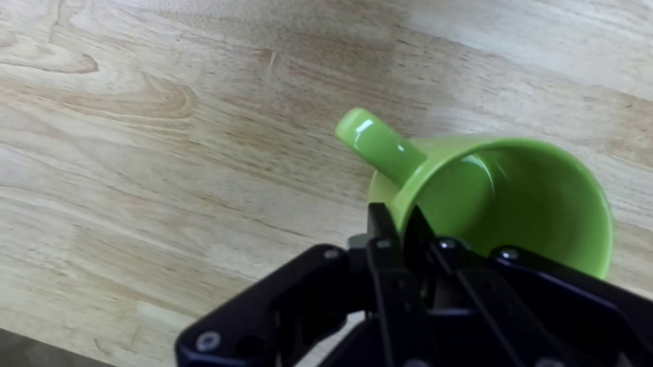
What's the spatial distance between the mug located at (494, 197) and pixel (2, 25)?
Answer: about 17.0 inches
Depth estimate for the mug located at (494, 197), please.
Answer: about 8.9 inches
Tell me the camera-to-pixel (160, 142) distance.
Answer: about 13.2 inches
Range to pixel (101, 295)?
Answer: about 13.7 inches
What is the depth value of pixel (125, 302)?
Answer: about 13.7 inches
